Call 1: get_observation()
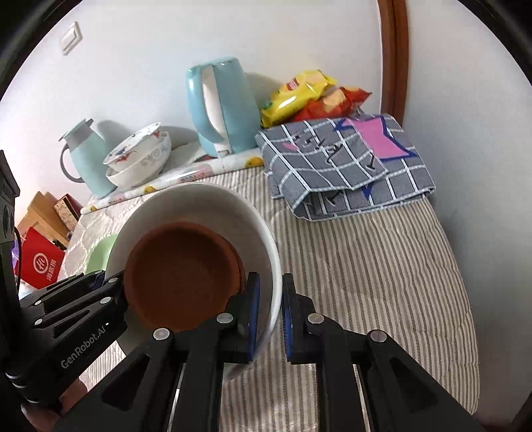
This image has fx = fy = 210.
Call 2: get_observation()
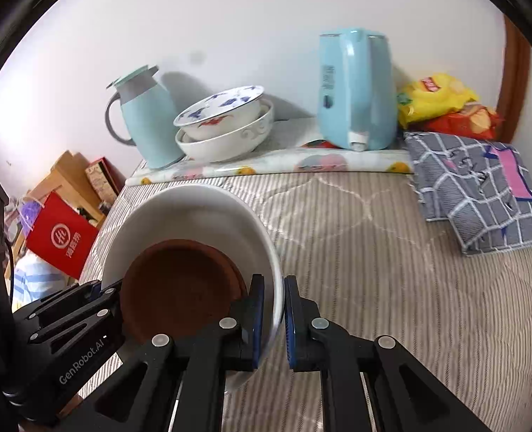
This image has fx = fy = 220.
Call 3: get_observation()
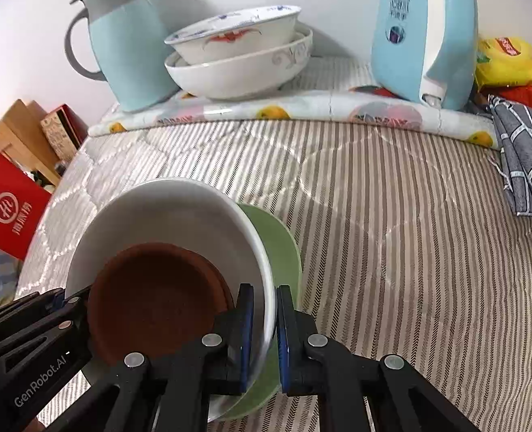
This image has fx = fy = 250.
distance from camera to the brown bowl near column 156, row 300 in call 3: 11.3 cm
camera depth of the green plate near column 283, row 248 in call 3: 14.8 cm
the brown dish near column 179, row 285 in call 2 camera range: 11.6 cm
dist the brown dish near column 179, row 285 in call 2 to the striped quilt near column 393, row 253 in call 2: 23.0 cm
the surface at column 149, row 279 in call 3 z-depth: 11.6 cm
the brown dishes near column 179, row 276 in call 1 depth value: 11.4 cm
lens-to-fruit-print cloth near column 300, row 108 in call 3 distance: 24.6 cm
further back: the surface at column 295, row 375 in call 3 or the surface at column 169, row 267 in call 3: The surface at column 169, row 267 in call 3
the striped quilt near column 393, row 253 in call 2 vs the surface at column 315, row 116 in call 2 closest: The striped quilt near column 393, row 253 in call 2
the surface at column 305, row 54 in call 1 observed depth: 34.9 cm
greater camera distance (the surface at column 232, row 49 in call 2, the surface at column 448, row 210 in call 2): The surface at column 232, row 49 in call 2
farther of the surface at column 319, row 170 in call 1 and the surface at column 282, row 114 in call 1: The surface at column 282, row 114 in call 1
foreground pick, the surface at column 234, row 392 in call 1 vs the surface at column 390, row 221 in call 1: The surface at column 234, row 392 in call 1
